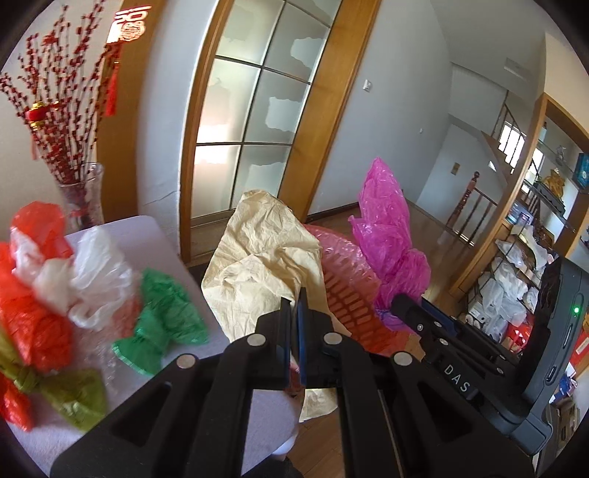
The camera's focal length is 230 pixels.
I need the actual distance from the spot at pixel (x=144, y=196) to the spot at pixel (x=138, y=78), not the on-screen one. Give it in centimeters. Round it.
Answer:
Looks like 48 cm.
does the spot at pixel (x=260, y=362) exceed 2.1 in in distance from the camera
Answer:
yes
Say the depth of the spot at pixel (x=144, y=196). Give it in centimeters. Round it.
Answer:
Somewhere near 77 cm.
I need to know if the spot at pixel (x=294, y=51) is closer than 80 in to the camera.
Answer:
yes
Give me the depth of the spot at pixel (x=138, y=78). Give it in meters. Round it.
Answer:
Approximately 0.46 m.
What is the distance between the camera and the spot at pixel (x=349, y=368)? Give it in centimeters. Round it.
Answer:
Estimated at 6 cm.
